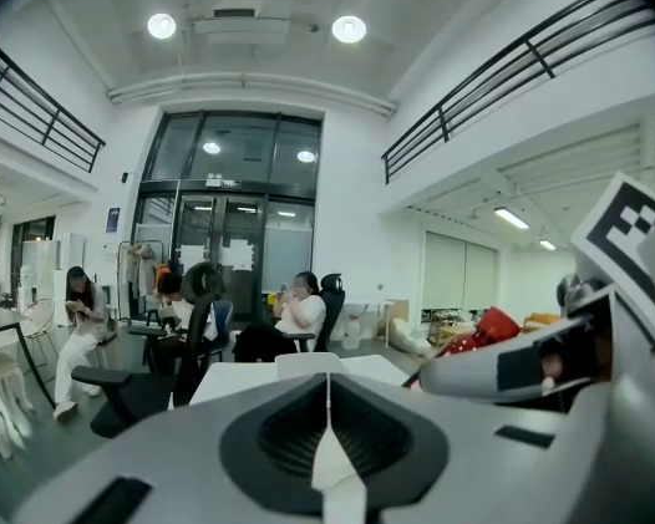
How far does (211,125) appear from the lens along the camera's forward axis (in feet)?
10.089

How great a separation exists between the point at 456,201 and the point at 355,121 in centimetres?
255.9

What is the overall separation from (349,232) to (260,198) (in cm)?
167.2

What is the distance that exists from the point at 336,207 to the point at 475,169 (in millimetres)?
2167

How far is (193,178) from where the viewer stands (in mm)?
2943

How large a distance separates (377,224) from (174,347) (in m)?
3.437

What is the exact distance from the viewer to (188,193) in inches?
112.31

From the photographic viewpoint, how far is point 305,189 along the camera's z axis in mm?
3400

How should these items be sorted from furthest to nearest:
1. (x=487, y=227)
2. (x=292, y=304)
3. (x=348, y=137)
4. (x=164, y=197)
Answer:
(x=487, y=227), (x=348, y=137), (x=164, y=197), (x=292, y=304)

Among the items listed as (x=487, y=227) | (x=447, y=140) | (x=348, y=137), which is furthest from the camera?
(x=487, y=227)

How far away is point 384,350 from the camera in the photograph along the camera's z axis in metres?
2.668

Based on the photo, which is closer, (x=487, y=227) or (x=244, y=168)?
(x=244, y=168)

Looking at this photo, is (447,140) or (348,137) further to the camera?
(348,137)

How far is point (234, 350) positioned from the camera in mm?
1240

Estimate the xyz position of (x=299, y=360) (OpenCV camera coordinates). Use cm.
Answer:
(-8.5, 29.2, 51.0)

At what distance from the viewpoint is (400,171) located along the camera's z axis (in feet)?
10.238

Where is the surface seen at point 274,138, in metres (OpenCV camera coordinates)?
(-1.037, -2.466, 3.388)

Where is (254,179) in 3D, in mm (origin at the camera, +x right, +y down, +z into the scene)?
(-1319, -1521, 3237)

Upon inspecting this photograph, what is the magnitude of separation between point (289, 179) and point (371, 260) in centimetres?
214.4

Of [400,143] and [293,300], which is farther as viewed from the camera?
[400,143]

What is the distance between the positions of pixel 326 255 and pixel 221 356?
2235 millimetres

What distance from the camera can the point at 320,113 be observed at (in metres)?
3.407

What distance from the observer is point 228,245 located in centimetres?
299.1
